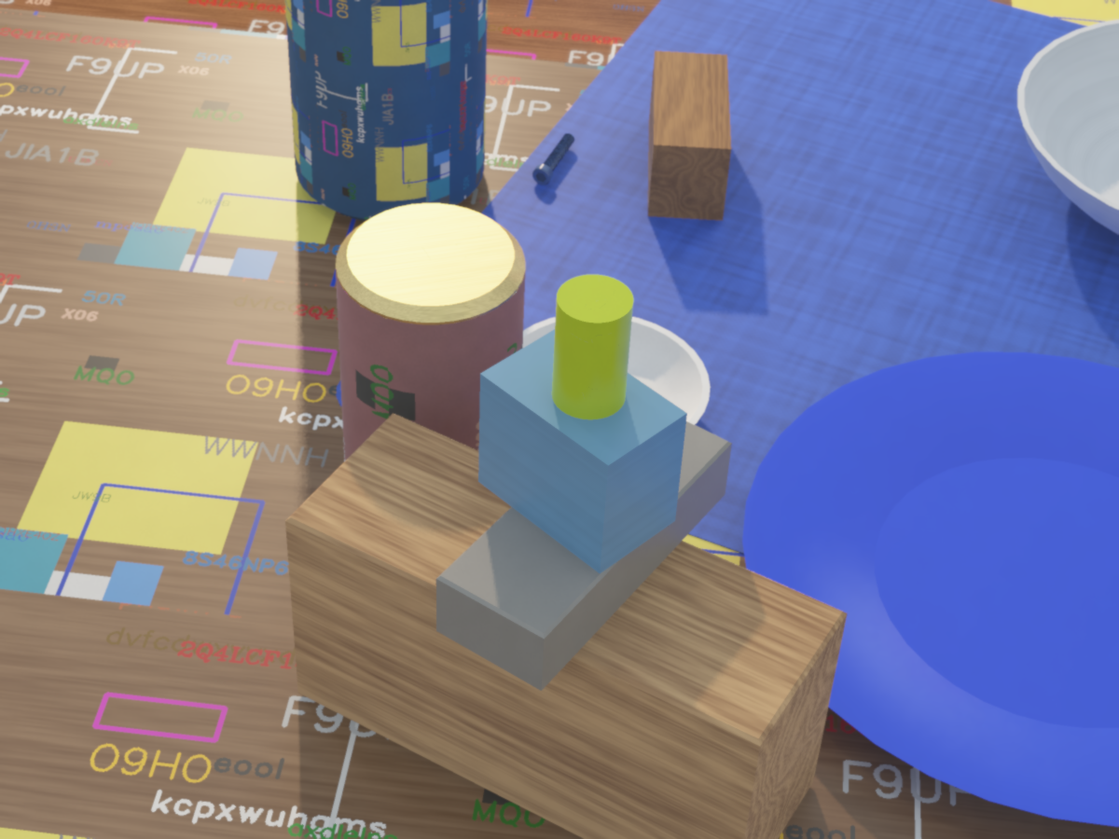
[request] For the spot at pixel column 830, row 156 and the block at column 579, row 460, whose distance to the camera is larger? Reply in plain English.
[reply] That would be the spot at pixel column 830, row 156.
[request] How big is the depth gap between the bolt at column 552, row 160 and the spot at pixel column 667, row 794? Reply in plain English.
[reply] The bolt at column 552, row 160 sits 31.4cm further back.
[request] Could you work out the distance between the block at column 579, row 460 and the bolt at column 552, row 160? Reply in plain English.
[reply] 38.4cm or so.
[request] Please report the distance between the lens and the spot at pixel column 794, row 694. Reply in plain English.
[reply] It's 59.6cm away.
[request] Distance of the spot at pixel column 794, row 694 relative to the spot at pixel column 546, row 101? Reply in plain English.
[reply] ~46.3cm
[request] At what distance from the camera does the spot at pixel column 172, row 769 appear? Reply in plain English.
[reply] Roughly 67.4cm.
